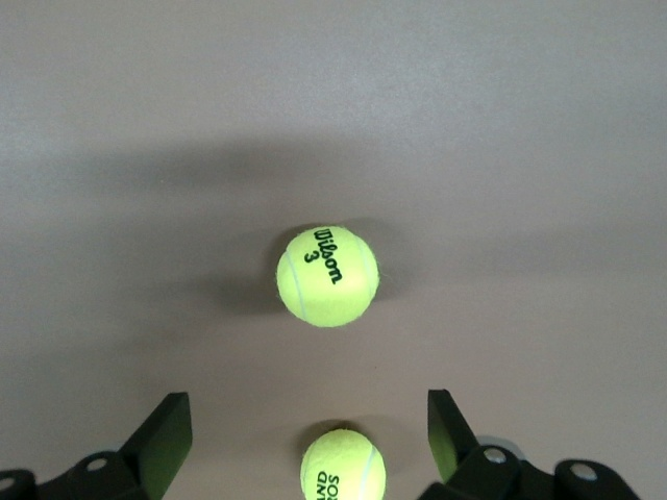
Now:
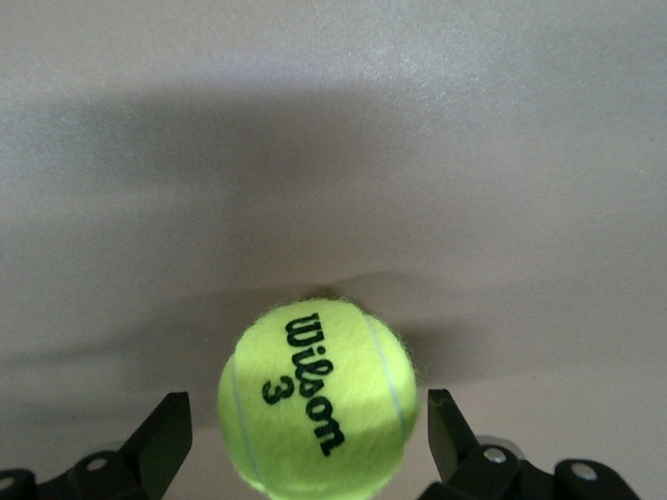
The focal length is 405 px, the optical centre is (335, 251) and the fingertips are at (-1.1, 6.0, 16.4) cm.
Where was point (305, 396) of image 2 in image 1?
[324, 258]
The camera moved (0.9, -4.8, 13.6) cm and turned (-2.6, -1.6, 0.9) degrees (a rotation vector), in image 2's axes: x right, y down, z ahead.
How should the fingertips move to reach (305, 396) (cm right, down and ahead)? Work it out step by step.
Match in image 1: (324, 258)
Lens distortion: small
With the camera's turn undone = (324, 258) rotated by (2.6, 1.6, -0.9) degrees = (335, 240)
Parallax in y = 240 - 396 = -156 px
Pixels from centre = 240 - 251 = -11 px
Depth = (focal length * move down - pixels from centre * move ahead) / parallax = (405 * (-4.8) - (-11) * 13.6) / (-156) = (-1944 - (-149.6)) / (-156) = -1794.4 / (-156) = 11.5 cm
Right of the camera = (x - centre x) * depth / focal length = (305 - 335) * 11.5 / 405 = -0.9 cm
Down from the camera = (y - centre y) * depth / focal length = (396 - 251) * 11.5 / 405 = 4.1 cm
From the fingertips = (right, down, depth) - fingertips = (-0.9, 4.1, 11.5) - (-1.1, 6.0, 16.4) = (0.2, -1.9, -4.9) cm
Between the fingers? no
